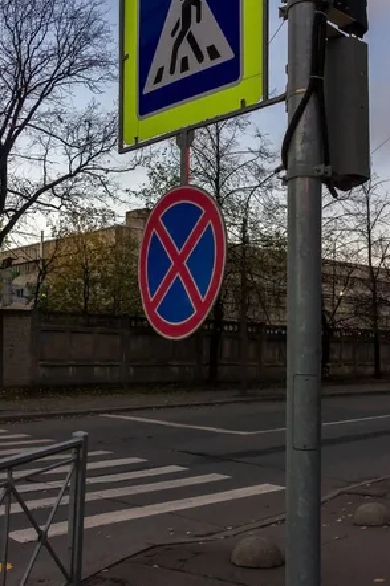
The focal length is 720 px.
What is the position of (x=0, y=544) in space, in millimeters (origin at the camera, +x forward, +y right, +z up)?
(4431, -1186, -1532)

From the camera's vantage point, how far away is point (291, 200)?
3057 mm

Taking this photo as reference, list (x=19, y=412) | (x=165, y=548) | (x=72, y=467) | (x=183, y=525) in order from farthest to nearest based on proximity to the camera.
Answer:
(x=19, y=412)
(x=183, y=525)
(x=165, y=548)
(x=72, y=467)

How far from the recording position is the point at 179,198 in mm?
3323

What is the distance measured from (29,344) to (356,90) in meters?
21.5

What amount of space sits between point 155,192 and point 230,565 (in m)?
20.5

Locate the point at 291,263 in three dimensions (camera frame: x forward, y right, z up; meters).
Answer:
(3.06, 0.41, 0.13)

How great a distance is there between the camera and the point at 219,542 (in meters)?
6.45

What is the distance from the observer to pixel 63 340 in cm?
2441

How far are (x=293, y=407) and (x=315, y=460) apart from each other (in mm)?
230

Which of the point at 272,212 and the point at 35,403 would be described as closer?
the point at 35,403

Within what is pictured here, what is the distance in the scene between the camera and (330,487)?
32.5 ft

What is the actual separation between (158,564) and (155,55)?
3.86 metres

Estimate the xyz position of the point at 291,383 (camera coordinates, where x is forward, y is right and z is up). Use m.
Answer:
(3.01, 0.40, -0.38)

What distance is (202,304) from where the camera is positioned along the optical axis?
3144 millimetres

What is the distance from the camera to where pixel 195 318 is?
3.15 m

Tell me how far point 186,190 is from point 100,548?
14.6 feet

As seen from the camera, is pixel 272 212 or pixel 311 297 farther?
pixel 272 212

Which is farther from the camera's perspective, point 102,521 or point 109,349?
point 109,349

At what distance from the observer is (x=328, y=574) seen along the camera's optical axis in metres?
5.48

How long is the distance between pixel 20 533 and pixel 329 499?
3.86 metres

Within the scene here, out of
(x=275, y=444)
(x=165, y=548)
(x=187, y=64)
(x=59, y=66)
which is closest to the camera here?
(x=187, y=64)

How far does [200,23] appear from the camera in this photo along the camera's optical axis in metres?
3.55
